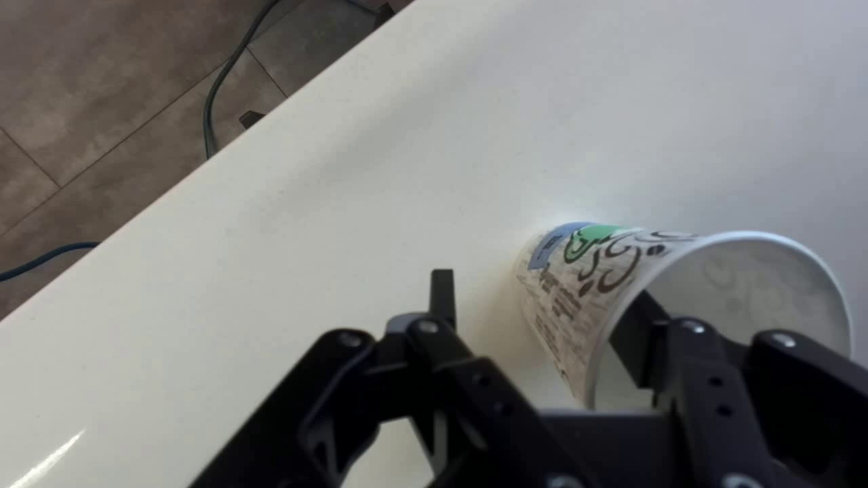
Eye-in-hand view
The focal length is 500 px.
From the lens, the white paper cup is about 17.7 centimetres away.
